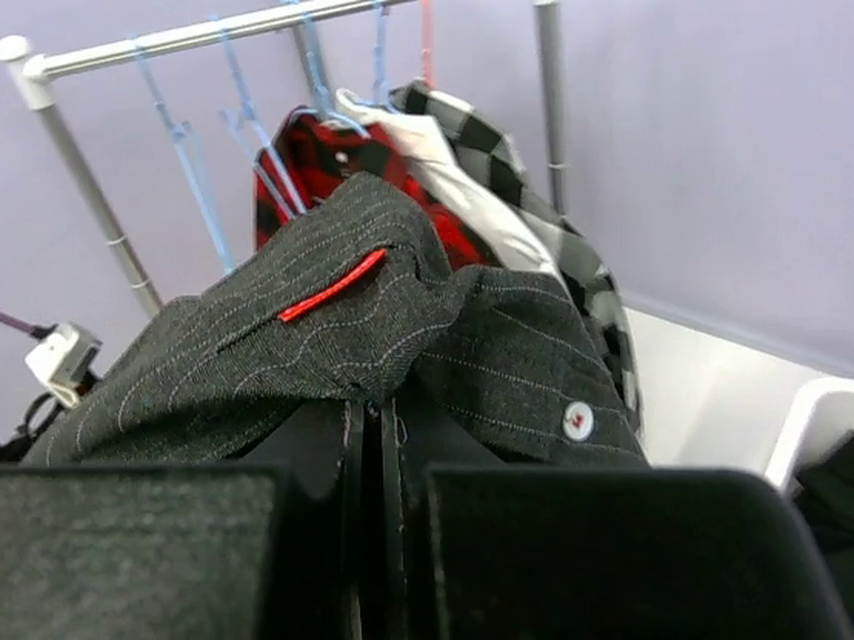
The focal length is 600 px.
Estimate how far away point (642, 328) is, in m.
0.852
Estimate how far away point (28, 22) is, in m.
0.682
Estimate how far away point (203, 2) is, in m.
0.834
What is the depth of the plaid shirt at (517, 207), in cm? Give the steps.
Real size ≈ 31.4 cm
Opposite edges: (423, 82), (634, 363)
Size in the image = √((634 - 423)² + (363 - 82)²) = 351 px
Depth = focal length × real size / size in the image = 600 × 31.4 / 351 = 53.7 cm
